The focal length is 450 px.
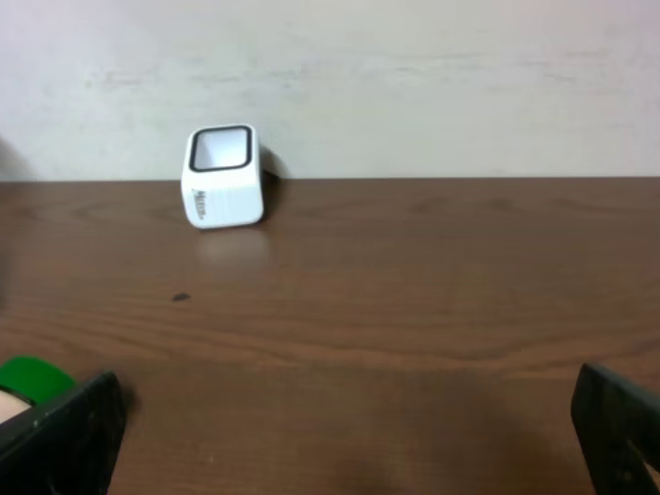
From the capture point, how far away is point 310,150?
1.988 ft

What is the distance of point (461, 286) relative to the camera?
0.39 meters

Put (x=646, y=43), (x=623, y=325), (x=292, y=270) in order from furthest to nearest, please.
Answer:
(x=646, y=43) > (x=292, y=270) > (x=623, y=325)

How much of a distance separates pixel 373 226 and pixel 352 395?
0.24 meters

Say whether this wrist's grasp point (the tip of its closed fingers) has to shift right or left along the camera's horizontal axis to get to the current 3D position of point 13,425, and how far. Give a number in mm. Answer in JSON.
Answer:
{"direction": "left", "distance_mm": 53}

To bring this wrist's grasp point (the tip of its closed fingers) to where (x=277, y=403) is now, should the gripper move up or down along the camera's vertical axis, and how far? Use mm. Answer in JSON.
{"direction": "down", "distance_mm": 70}

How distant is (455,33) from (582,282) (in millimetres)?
309

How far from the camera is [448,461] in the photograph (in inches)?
10.06

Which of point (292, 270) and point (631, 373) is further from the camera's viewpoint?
point (292, 270)

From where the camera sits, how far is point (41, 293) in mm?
436

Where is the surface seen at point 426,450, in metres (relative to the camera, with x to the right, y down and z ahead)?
(0.058, 0.120, 0.263)

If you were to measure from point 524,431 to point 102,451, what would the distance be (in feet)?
0.83

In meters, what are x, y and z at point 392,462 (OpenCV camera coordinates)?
(0.036, 0.125, 0.258)

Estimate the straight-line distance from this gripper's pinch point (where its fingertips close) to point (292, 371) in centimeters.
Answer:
23.7

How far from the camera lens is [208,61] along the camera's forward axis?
0.56 meters

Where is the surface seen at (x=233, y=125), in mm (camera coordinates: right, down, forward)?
(-121, -152, 560)

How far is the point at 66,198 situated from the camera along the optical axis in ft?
2.08

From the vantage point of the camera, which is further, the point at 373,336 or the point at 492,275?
the point at 492,275

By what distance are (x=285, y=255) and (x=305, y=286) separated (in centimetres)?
6.3

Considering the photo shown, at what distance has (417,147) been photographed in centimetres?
57.9

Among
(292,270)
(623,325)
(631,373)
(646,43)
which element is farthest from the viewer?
(646,43)

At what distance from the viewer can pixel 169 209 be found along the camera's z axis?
577 mm

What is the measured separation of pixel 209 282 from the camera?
429 mm

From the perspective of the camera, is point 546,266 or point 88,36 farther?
point 88,36

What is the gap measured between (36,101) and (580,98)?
72.1 centimetres

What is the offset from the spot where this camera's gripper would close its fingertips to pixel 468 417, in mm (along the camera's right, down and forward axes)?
(85, 73, 185)

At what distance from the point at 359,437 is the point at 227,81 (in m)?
0.47
